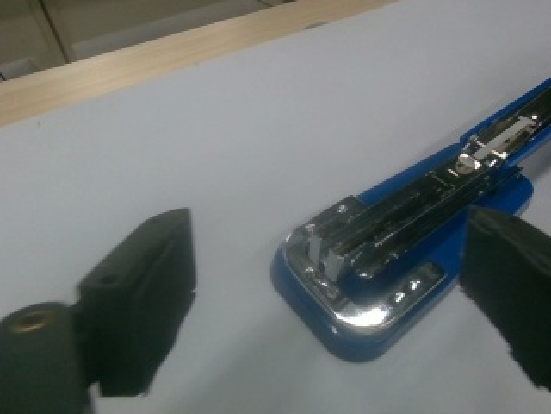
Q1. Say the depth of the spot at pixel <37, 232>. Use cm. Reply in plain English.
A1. Looking through the camera, the spot at pixel <37, 232> is about 17.5 cm away.

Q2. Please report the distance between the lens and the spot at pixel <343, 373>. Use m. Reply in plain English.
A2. The camera sees the spot at pixel <343, 373> at a depth of 0.132 m.

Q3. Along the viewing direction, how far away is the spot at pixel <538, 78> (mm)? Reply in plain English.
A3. In this image, the depth of the spot at pixel <538, 78> is roughly 267 mm.

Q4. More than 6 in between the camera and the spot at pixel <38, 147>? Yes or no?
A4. yes

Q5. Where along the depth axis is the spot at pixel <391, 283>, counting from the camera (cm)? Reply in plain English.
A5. Measured from the camera, the spot at pixel <391, 283> is 13.6 cm away.

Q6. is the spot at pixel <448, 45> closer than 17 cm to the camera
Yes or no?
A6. no

